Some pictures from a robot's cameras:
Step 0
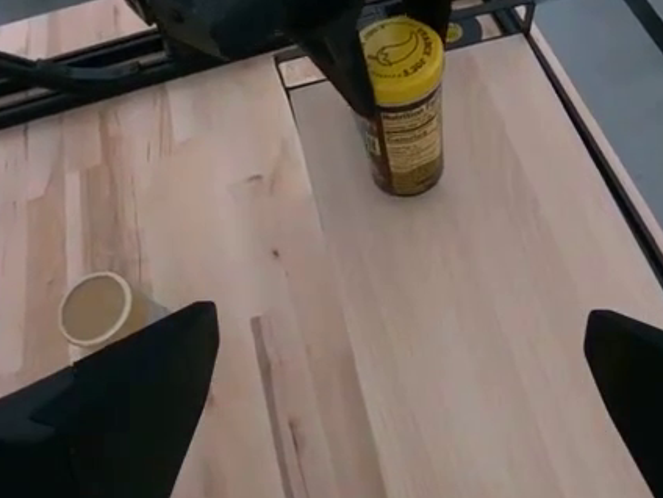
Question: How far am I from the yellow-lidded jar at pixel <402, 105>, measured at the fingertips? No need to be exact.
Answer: It measures 17 cm.

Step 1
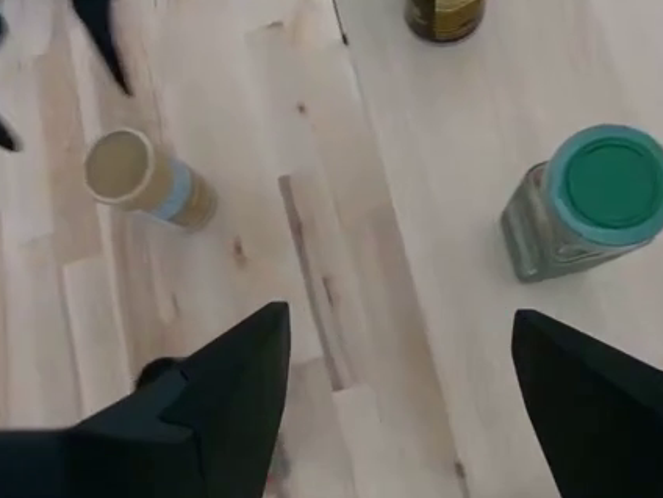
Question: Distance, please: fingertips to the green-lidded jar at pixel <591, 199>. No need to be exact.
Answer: approx 10 cm

